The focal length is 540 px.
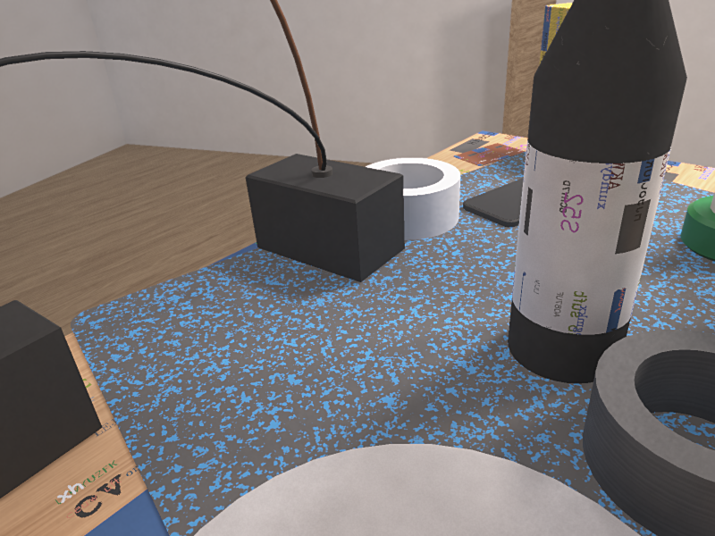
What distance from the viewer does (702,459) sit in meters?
0.241

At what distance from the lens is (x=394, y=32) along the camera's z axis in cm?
270.0

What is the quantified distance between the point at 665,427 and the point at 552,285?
0.326 feet

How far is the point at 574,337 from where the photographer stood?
337 millimetres

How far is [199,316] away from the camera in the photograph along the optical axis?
449 millimetres

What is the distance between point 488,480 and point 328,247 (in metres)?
0.257

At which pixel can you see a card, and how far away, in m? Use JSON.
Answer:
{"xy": [488, 154], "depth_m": 0.752}

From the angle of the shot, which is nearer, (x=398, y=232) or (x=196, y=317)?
(x=196, y=317)

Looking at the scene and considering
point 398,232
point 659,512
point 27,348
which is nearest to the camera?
point 659,512

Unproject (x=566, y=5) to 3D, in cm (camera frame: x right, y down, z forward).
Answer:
(24.1, -30.3, 62.7)

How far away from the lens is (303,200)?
0.475 meters

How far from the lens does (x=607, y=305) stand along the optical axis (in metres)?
0.324

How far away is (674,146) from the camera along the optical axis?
2.475 metres

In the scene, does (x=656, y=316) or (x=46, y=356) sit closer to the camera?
(x=46, y=356)

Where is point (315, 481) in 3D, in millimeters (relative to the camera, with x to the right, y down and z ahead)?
(-22, 112, 284)

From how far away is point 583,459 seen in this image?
0.303 m

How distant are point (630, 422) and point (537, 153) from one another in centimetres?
14.9

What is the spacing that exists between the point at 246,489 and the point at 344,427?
68 mm
